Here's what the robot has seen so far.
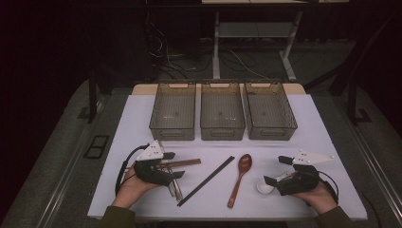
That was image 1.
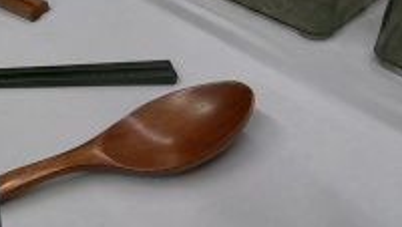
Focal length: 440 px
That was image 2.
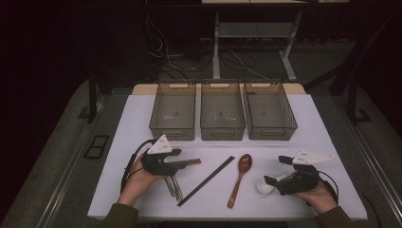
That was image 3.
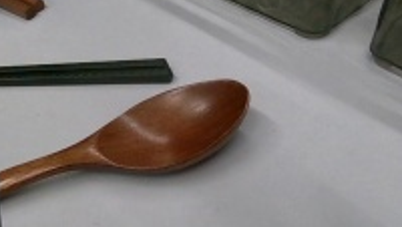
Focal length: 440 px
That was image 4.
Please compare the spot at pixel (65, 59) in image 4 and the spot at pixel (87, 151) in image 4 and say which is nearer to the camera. the spot at pixel (87, 151) in image 4
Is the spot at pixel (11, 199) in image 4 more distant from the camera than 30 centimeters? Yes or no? no
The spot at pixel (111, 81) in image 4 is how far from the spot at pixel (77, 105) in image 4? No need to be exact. approx. 2 centimeters
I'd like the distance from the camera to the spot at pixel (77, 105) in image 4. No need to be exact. approx. 21 centimeters
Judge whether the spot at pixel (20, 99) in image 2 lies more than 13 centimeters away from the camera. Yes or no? yes
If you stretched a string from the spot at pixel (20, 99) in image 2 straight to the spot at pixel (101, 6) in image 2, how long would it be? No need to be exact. approx. 9 centimeters
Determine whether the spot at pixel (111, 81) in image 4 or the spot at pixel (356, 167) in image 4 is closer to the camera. the spot at pixel (356, 167) in image 4
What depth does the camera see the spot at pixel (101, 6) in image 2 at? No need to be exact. approx. 28 centimeters
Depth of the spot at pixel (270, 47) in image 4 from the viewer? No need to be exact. approx. 23 centimeters
